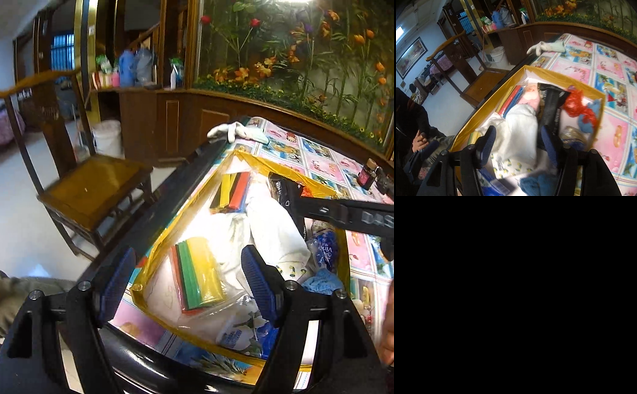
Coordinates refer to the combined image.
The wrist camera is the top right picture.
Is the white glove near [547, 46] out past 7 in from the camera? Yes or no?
Yes

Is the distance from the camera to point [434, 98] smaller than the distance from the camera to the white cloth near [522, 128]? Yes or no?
No

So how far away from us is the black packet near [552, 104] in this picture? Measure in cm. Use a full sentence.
The estimated depth of the black packet near [552, 104] from the camera is 15.1 cm.

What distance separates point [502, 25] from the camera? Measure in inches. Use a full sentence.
The depth of point [502, 25] is 47.7 in.

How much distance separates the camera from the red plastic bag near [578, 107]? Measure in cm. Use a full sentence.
Relative to the camera, the red plastic bag near [578, 107] sits at a depth of 14.8 cm.

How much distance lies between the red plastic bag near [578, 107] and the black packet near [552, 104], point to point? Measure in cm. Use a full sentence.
Measured in 3D, the distance from the red plastic bag near [578, 107] to the black packet near [552, 104] is 5.0 cm.

